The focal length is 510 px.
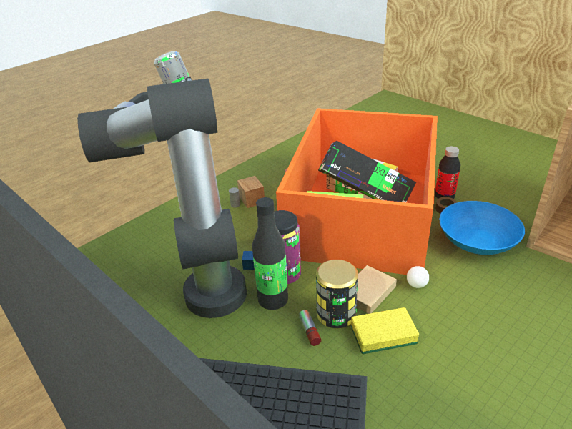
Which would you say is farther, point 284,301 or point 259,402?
point 284,301

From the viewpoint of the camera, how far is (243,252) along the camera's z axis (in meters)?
1.077

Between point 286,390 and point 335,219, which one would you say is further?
point 335,219

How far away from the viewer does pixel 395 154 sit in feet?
4.335

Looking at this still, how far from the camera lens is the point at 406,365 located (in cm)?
86.0

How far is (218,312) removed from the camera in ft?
3.139

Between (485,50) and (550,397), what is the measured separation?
1.053m

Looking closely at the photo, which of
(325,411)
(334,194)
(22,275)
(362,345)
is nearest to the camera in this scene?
(22,275)

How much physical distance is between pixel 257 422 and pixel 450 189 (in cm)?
101.7

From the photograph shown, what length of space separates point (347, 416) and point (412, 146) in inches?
29.36

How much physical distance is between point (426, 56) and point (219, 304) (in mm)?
1129

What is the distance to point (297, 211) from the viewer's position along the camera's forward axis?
3.331 feet

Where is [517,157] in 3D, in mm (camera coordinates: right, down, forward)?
(636, -156, 1396)

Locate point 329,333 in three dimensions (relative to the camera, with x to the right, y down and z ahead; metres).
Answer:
(0.080, 0.217, 0.925)

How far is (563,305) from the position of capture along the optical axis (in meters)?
0.953

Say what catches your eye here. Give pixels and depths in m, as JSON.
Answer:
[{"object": "can", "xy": [336, 293], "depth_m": 0.876}, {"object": "ball", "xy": [417, 277], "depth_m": 0.982}, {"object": "cylinder", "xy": [234, 197], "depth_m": 1.246}, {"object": "bottle", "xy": [269, 259], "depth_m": 0.903}]

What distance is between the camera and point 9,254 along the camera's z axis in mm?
655

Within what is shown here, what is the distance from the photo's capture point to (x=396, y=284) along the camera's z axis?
101.8cm
